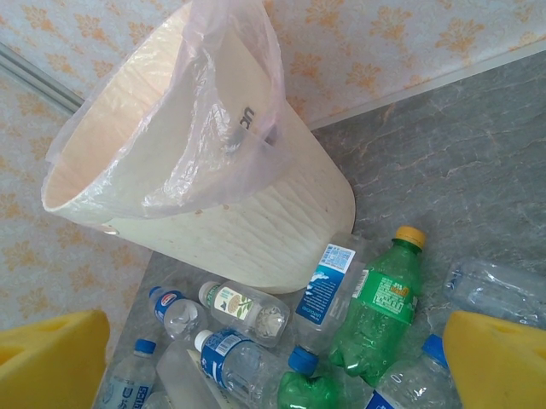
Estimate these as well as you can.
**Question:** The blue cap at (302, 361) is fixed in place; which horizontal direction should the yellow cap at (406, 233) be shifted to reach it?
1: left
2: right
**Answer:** 1

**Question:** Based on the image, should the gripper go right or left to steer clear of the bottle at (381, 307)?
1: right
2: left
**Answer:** 2

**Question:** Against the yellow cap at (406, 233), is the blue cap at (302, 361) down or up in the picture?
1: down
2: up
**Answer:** 1

